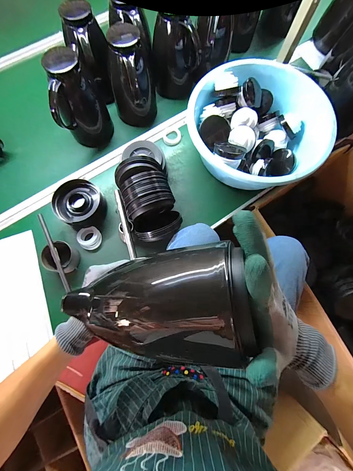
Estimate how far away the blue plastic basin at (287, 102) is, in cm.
58.3
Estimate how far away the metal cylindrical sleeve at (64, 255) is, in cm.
53.4
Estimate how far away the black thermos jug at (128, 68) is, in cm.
60.2
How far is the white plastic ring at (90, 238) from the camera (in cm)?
56.9
